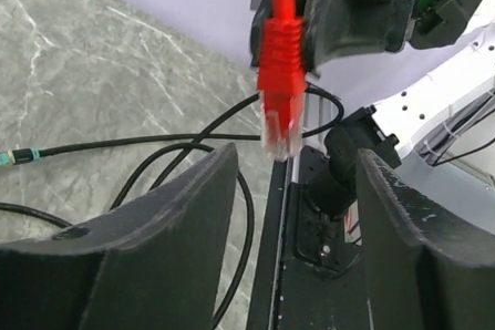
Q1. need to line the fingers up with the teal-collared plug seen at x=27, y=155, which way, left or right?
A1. Left.

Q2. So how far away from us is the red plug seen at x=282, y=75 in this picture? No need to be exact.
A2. 125 millimetres.

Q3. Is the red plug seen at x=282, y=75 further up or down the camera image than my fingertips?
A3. Up.

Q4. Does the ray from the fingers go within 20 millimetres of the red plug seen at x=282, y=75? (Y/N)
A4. N.

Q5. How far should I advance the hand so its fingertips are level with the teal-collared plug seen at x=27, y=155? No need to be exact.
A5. 129 millimetres.

